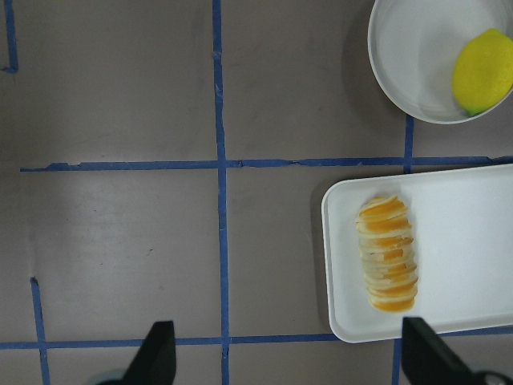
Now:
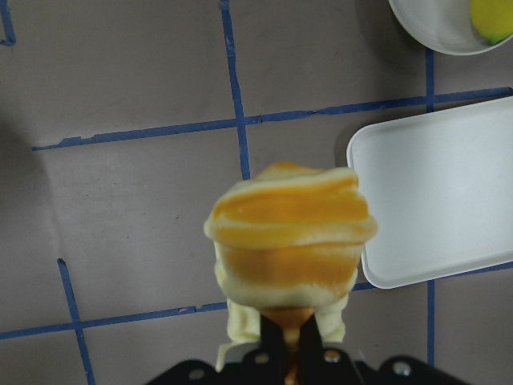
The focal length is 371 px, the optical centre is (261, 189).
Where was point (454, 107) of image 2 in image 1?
[431, 170]
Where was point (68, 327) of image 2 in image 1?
[33, 346]
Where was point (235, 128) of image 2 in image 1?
[216, 170]
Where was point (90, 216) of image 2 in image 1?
[67, 240]
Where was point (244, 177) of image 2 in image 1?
[220, 217]
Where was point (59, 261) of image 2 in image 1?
[32, 279]
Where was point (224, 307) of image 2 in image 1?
[188, 343]
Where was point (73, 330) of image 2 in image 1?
[37, 350]
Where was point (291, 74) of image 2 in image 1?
[274, 124]
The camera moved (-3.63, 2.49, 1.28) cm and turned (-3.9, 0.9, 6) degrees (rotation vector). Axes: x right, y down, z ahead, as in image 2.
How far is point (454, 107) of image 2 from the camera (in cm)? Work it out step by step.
In image 1: (431, 170)
Lens distortion: small
With the camera's turn undone = (431, 170) rotated by (3.9, -0.9, -6) degrees = (421, 127)
Shift in x = 421 - 454 = -33 px
Pixels from centre = 421 - 261 = 160 px
Depth = (focal length × move right - pixels from centre × move ahead) / shift = (371 × (-3.63) - 160 × 1.28) / (-33) = (-1346.73 - 204.8) / (-33) = -1551.53 / (-33) = 47.0 cm
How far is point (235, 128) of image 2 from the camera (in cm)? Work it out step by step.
In image 1: (216, 170)
Lens distortion: small
With the camera's turn undone = (216, 170) rotated by (3.9, -0.9, -6) degrees = (207, 150)
Shift in x = 207 - 235 = -28 px
Pixels from centre = 207 - 261 = -54 px
Depth = (focal length × move right - pixels from centre × move ahead) / shift = (371 × (-3.63) - (-54) × 1.28) / (-28) = (-1346.73 - (-69.12)) / (-28) = -1277.61 / (-28) = 45.6 cm
